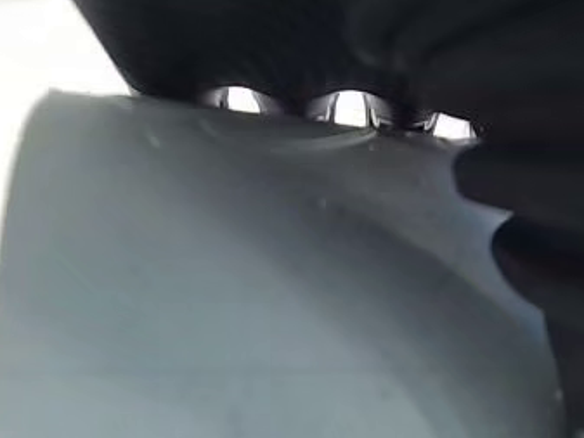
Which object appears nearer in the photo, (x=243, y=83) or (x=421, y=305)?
(x=421, y=305)

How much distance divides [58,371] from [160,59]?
4.8cm

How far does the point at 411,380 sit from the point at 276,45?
5.1 cm

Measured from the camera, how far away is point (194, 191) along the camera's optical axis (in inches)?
3.06

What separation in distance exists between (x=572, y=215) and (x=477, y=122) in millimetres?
16

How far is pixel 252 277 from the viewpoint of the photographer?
0.239 feet

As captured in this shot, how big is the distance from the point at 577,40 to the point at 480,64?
1.1cm

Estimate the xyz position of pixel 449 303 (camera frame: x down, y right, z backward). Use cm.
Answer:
(1.2, 2.2, -7.2)

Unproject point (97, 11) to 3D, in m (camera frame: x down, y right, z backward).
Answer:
(-0.028, -0.026, -0.084)

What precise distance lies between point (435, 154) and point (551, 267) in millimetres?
30

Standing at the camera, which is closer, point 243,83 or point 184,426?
point 184,426

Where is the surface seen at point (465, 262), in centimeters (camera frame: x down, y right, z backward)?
(0.6, 2.5, -7.4)

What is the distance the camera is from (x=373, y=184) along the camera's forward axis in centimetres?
7.9

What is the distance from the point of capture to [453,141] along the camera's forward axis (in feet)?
0.285

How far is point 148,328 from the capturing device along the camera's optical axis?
0.233ft

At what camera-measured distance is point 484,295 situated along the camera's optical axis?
0.238 feet

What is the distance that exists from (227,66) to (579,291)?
0.062 meters

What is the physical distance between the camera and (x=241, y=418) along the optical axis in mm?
67

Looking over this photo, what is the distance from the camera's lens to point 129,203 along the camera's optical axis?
0.253ft

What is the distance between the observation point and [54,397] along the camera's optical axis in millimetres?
68
